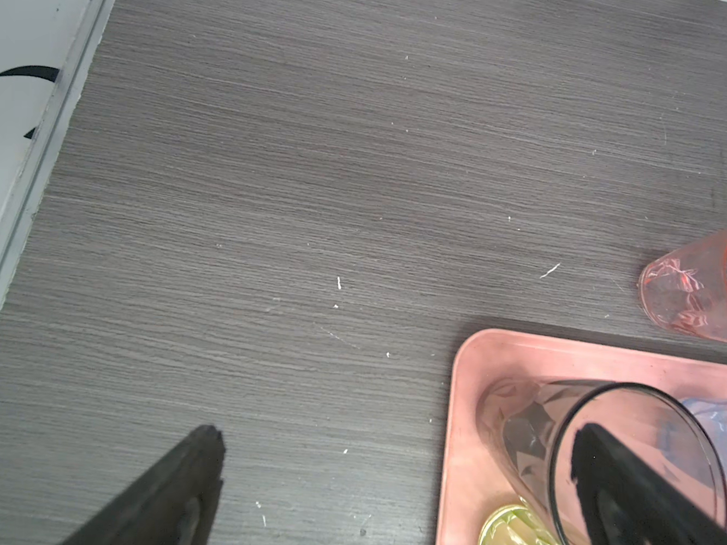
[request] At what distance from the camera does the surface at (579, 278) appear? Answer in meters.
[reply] I'd estimate 0.314 m.
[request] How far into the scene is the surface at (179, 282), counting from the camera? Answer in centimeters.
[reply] The depth is 30.6 cm.
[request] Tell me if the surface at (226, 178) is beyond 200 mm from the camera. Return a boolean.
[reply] True
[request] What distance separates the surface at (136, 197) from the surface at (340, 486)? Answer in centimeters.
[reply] roughly 26.8 cm
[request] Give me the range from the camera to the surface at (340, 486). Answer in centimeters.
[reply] I'd say 28.8 cm.
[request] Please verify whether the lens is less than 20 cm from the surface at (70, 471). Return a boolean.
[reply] False
